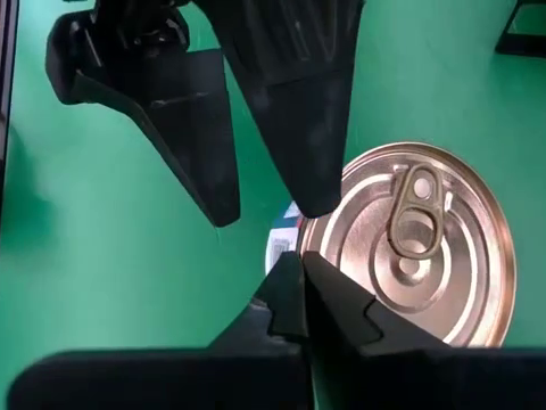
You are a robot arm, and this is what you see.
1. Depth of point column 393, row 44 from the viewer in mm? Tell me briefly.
Looks like 201 millimeters.
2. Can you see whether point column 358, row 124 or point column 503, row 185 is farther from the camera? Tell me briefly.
Point column 358, row 124, I'd say.
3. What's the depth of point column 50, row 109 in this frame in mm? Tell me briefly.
The camera is 278 millimeters from point column 50, row 109.
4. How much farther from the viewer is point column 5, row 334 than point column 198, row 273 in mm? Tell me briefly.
Around 33 millimeters deeper.
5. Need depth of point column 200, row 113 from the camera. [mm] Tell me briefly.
Point column 200, row 113 sits about 142 millimeters away.
